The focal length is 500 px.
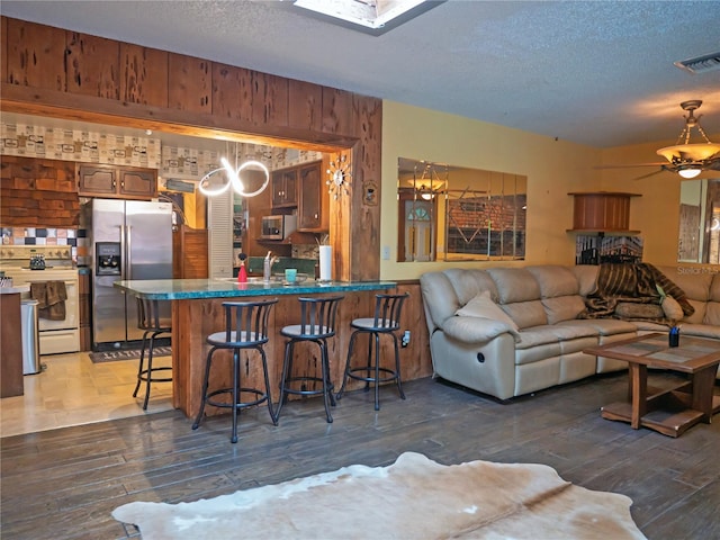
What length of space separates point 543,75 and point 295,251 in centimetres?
378

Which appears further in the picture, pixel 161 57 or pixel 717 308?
pixel 717 308

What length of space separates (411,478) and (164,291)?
1910 mm

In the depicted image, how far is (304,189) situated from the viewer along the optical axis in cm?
565

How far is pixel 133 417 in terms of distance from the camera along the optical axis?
3.56 meters

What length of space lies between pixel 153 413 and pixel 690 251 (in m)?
6.01

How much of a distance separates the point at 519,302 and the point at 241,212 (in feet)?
13.8

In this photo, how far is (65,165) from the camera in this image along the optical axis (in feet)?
19.2

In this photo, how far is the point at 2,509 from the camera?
231 cm

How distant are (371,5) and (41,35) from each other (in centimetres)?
203

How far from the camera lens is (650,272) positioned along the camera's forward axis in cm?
566

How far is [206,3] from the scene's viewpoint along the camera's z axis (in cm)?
269

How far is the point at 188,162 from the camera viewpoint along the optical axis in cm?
690

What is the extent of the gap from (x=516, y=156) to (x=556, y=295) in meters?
1.62

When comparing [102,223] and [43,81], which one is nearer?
[43,81]

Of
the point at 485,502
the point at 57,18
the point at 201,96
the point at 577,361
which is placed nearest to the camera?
the point at 485,502

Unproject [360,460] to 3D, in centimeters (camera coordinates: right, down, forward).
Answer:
(0, 111, 288)

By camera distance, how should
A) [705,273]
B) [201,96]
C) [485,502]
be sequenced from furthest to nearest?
[705,273], [201,96], [485,502]

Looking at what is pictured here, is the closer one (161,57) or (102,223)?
(161,57)

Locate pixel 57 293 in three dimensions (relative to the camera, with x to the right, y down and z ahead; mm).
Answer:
(-3358, 256, 5523)

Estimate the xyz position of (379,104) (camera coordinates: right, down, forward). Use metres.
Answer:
(0.18, -1.50, 4.50)

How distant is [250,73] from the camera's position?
3762 millimetres

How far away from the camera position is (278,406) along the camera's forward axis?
3744mm
